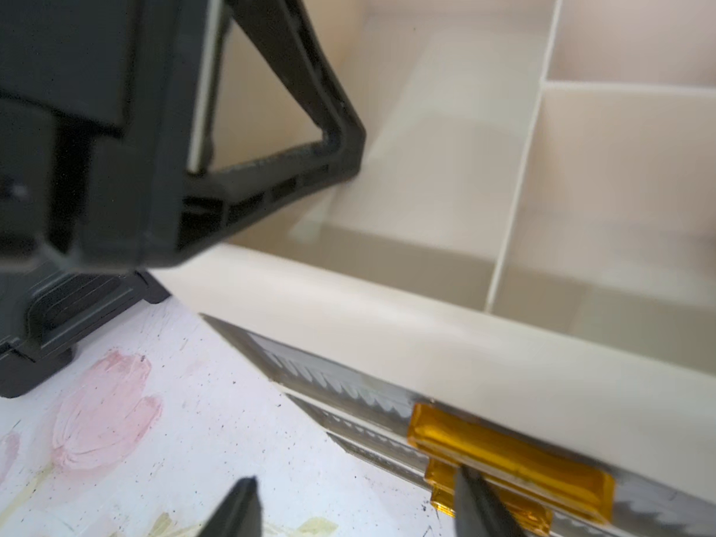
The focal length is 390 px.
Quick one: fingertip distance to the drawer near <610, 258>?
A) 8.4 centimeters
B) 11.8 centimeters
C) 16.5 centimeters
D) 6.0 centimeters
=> A
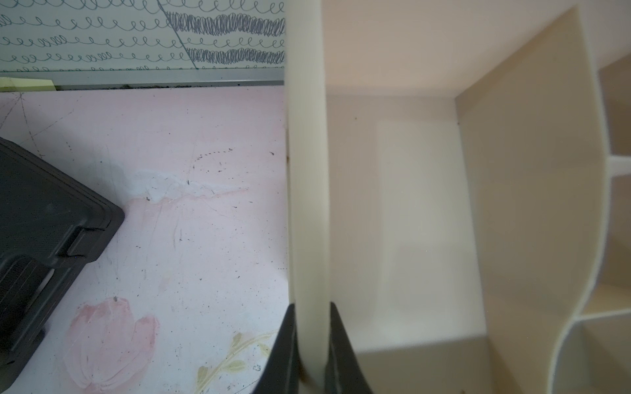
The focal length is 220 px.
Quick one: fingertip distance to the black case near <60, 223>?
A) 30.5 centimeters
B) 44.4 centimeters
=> A
